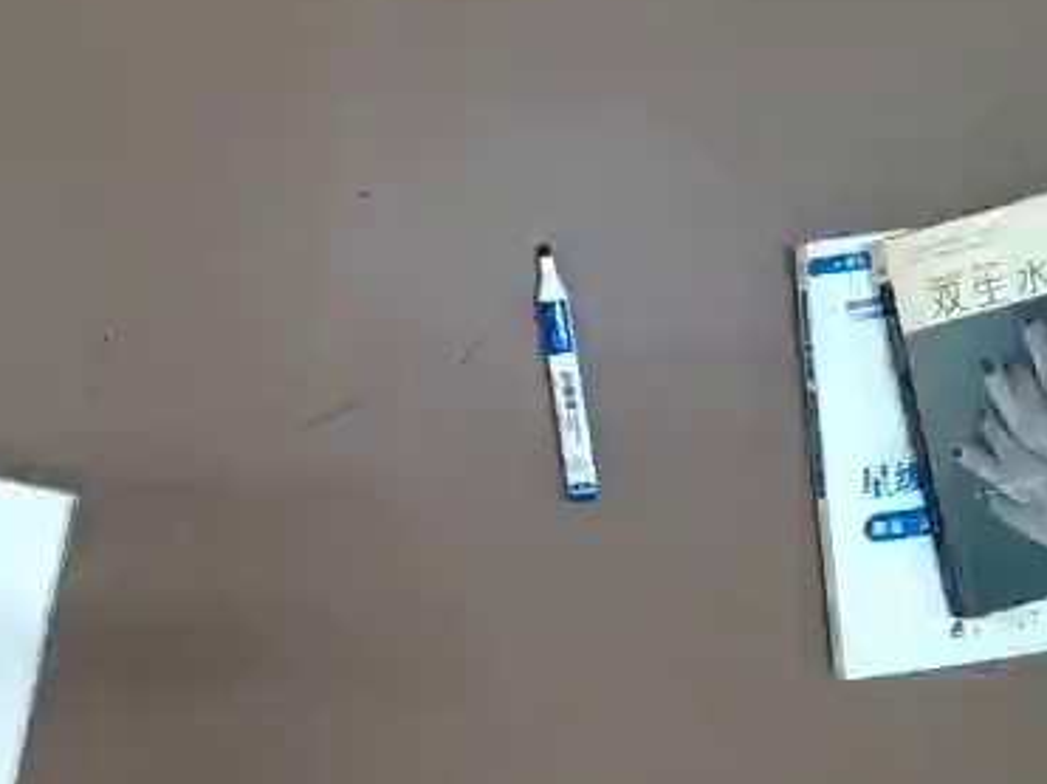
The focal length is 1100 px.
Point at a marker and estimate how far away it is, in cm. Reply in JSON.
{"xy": [554, 300], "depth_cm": 57.3}
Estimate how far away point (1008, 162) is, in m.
0.581
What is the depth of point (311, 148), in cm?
57.1
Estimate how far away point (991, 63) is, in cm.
57.6
